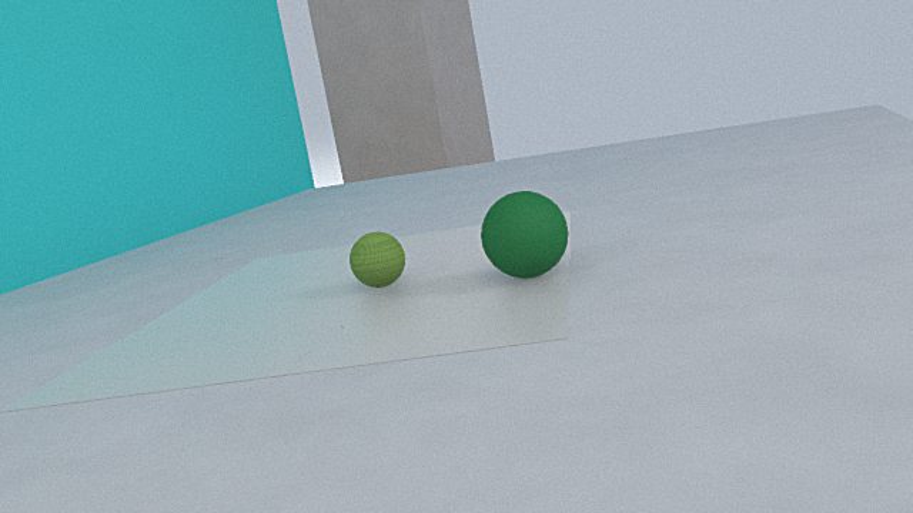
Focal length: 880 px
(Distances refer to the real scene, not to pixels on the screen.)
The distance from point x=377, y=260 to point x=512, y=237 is 0.11 metres.
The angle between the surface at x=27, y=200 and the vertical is 0°.
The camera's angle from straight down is 80°.
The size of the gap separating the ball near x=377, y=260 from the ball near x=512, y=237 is 0.07 metres.
